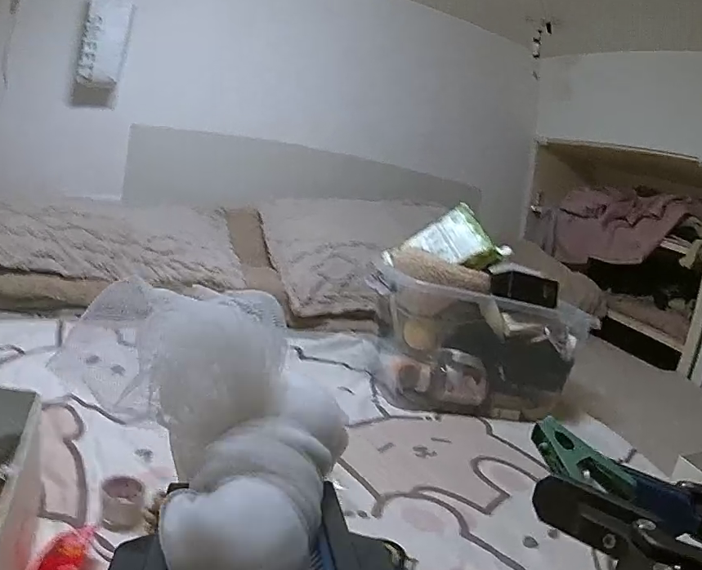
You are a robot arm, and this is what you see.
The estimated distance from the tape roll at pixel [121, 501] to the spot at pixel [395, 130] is one hundred forty-three centimetres.
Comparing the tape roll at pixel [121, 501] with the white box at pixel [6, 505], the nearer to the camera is the white box.
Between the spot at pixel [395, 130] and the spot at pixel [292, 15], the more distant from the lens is the spot at pixel [395, 130].
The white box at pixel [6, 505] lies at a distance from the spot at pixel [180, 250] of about eighty-seven centimetres.
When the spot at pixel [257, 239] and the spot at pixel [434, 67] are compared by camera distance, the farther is the spot at pixel [434, 67].
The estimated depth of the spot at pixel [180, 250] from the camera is one hundred four centimetres.
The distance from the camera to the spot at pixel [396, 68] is one hundred fifty-two centimetres.
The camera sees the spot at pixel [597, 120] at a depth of one hundred fifty-two centimetres.
